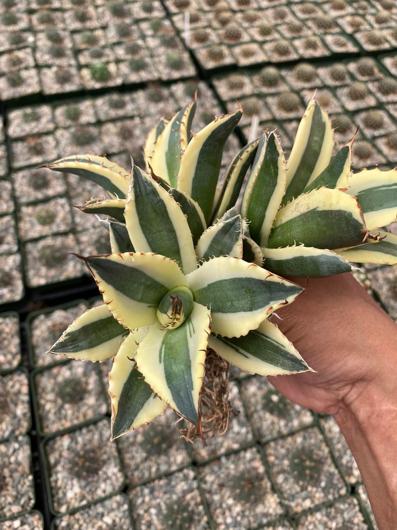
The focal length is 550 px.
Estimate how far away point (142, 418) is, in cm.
28.4
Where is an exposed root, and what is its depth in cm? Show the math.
Pixel: (212, 400)
Edge pixels: (206, 438), (221, 357)
Span in the image = sqrt((221 - 206)^2 + (438 - 357)^2) = 82 px
True span: about 6.2 cm
Distance = focal length * true span / span in the image = 550 * 6.2 / 82 = 41.6 cm
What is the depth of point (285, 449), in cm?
58.3
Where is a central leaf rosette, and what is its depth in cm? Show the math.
Pixel: (175, 307)
Edge pixels: (164, 326), (187, 287)
Span in the image = sqrt((187 - 164)^2 + (326 - 287)^2) = 45 px
True span: about 2.4 cm
Distance = focal length * true span / span in the image = 550 * 2.4 / 45 = 29.3 cm
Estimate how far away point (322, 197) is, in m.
0.285
